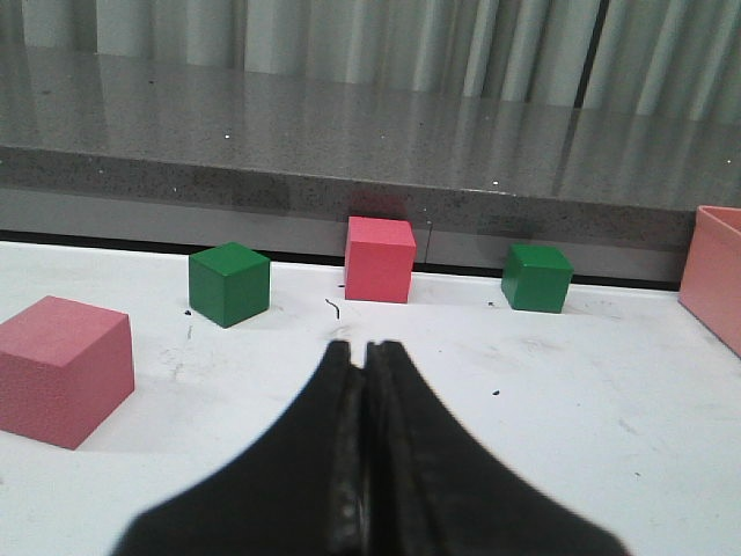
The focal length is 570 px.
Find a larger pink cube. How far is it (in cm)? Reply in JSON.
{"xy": [59, 366], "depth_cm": 30.6}
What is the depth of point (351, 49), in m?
1.10
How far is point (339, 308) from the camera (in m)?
0.51
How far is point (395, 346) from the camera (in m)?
0.12
